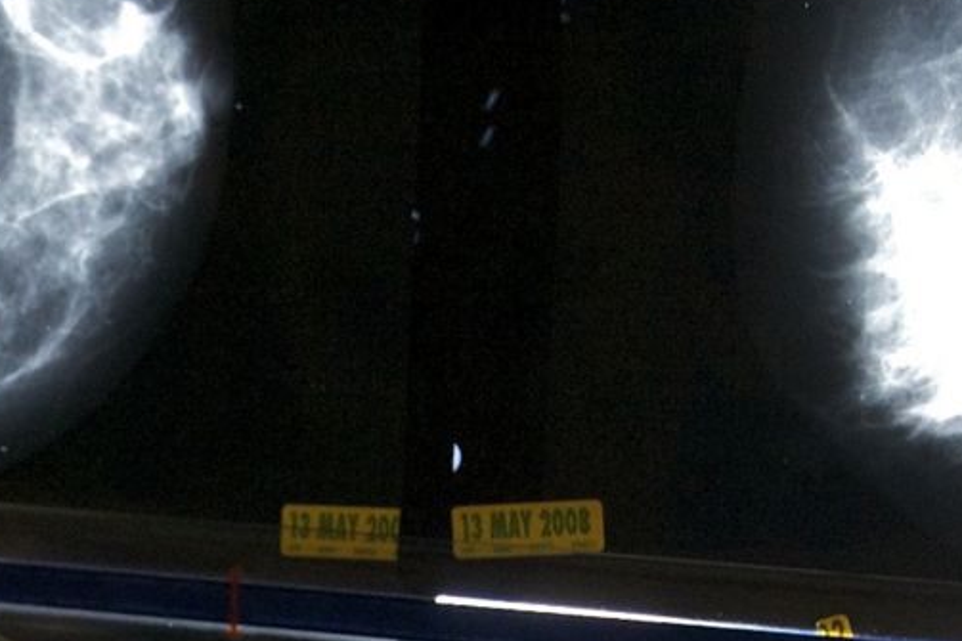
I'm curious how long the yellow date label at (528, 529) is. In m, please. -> Roughly 0.038 m.
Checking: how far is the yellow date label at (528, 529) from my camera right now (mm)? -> Roughly 526 mm from the viewpoint.
